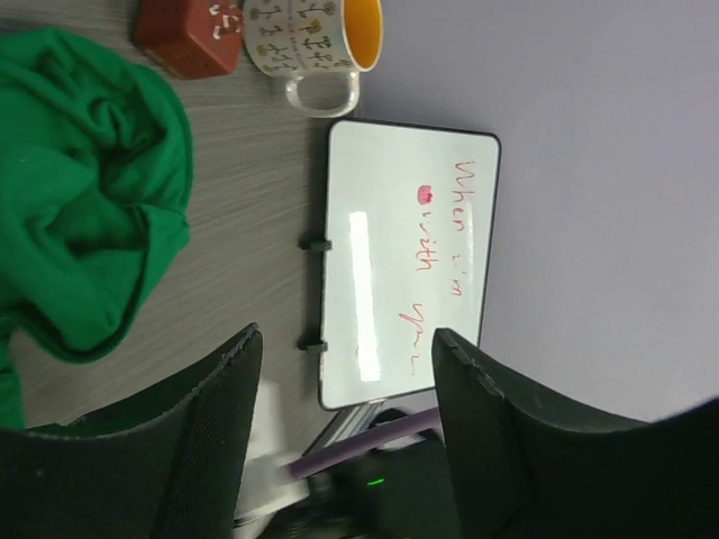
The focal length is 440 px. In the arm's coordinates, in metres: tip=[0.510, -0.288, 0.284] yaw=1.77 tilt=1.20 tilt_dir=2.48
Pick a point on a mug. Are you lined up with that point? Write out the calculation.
Mug: at (298, 39)
Where the gripper would land if it went straight down: (69, 277)
Offset right in the picture ≈ 0.250 m
Offset up in the picture ≈ 0.173 m
Picture right, in the arm's axes = (cos(yaw), sin(yaw)) = (cos(1.77), sin(1.77)) = (-0.198, 0.980)
Picture up, in the arm's axes = (-sin(yaw), cos(yaw)) = (-0.980, -0.198)
Move = offset right × picture right + offset up × picture up = 0.250 × (-0.198, 0.980) + 0.173 × (-0.980, -0.198) = (-0.219, 0.211) m
Goal = tip + move = (0.510, -0.288) + (-0.219, 0.211) = (0.291, -0.077) m
Length of the move = √((-0.219)² + 0.211²) = 0.304 m
Lined up (within 0.02 m)? 0.304 ≥ 0.02, so no
